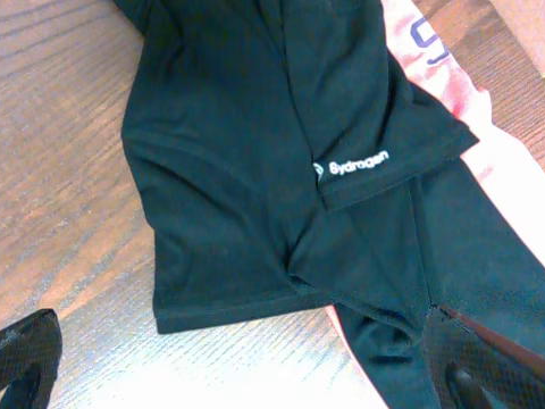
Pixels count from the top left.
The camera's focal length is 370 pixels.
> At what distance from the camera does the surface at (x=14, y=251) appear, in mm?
Around 274 millimeters.
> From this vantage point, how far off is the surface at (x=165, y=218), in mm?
Around 293 millimeters.
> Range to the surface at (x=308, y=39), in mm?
Around 312 millimeters.
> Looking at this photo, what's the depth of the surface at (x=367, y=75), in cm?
Around 32.1 centimeters.
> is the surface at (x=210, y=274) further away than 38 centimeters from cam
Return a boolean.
False
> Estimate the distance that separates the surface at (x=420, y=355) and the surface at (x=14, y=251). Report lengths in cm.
Around 34.4 centimeters.
